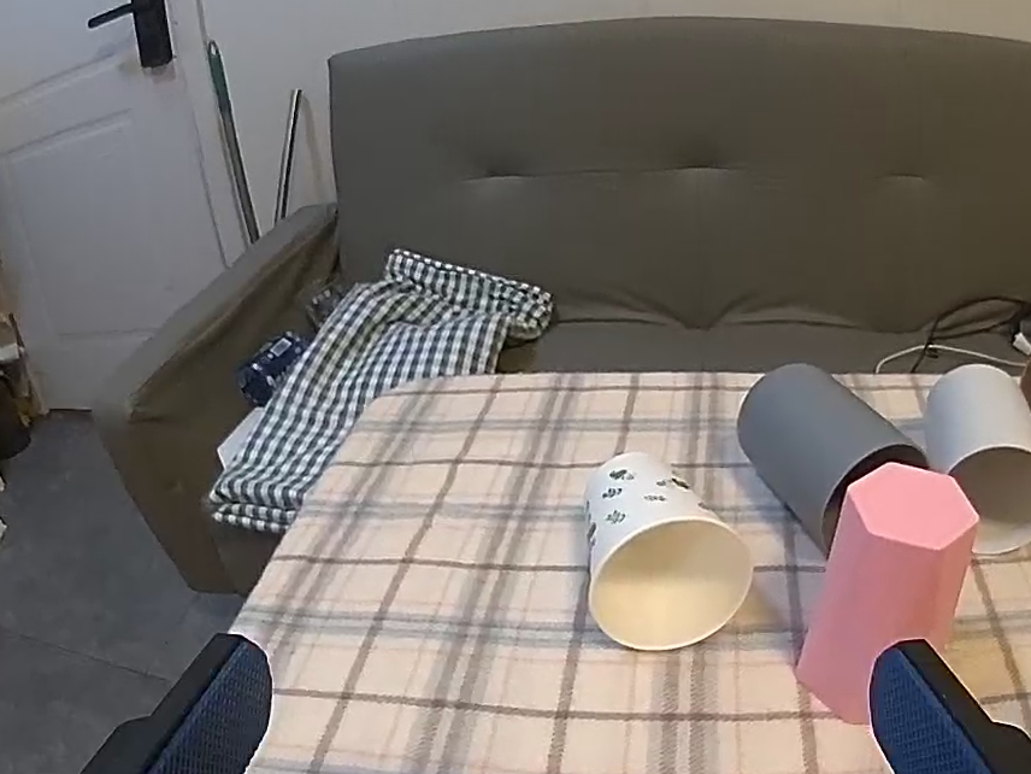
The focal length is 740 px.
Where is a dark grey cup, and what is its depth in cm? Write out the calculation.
Location: (806, 445)
Edges: (768, 487), (866, 401)
Apparent size = √((866 - 768)² + (487 - 401)²) = 130 px
True size ≈ 6.9 cm
Depth = focal length × true size / apparent size = 740 × 6.9 / 130 = 39.3 cm
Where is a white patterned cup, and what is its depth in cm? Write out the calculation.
Location: (663, 566)
Edges: (592, 617), (702, 505)
Apparent size = √((702 - 592)² + (617 - 505)²) = 157 px
True size ≈ 6.9 cm
Depth = focal length × true size / apparent size = 740 × 6.9 / 157 = 32.5 cm
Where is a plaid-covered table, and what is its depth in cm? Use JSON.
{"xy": [473, 729], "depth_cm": 29.6}
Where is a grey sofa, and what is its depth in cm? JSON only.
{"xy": [693, 210], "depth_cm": 102.4}
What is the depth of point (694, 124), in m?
0.978
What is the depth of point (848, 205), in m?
0.974
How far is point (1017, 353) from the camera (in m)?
0.927
